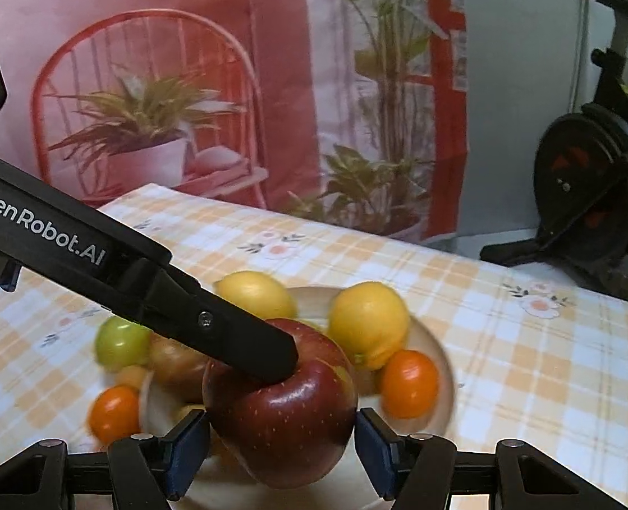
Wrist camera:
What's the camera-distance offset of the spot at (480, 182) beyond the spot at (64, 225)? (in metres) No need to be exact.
1.25
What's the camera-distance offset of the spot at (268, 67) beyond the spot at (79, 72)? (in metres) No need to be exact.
0.14
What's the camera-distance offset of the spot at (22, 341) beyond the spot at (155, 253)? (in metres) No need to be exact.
0.24
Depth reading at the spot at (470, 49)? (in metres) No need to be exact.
1.10
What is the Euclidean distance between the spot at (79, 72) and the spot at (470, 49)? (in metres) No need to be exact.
1.05
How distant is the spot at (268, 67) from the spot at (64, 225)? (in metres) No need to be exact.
0.71
